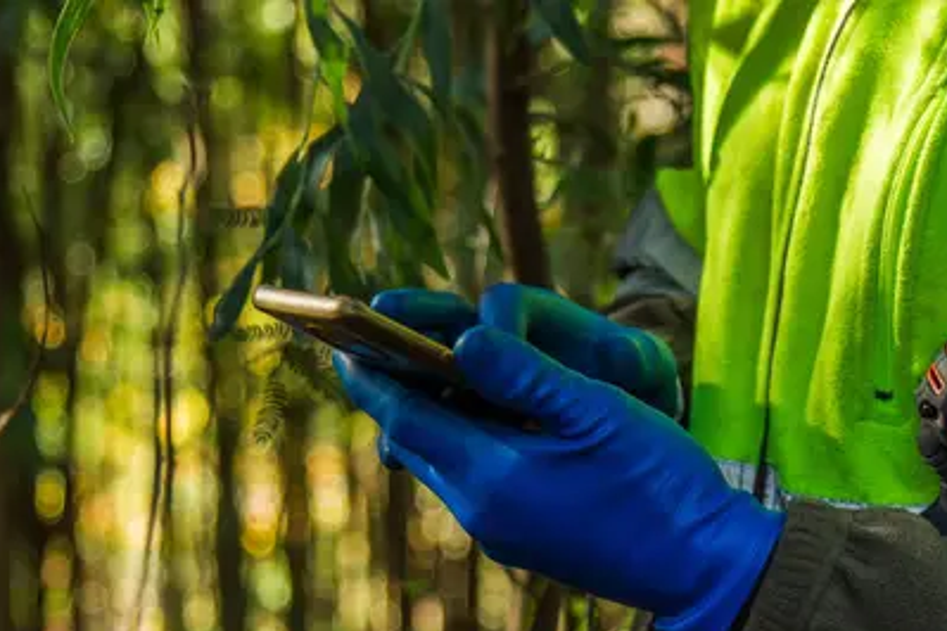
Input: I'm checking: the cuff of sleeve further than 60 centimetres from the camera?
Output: Yes.
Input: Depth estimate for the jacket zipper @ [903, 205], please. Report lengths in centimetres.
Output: 127.0 centimetres.
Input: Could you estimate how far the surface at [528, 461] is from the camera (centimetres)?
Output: 118.4 centimetres.
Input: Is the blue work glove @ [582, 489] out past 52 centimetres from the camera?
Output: Yes.
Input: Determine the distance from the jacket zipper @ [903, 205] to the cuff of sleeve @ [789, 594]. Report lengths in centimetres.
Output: 20.6 centimetres.
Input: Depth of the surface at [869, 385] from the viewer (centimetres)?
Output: 130.0 centimetres.
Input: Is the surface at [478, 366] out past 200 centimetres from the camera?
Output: No.
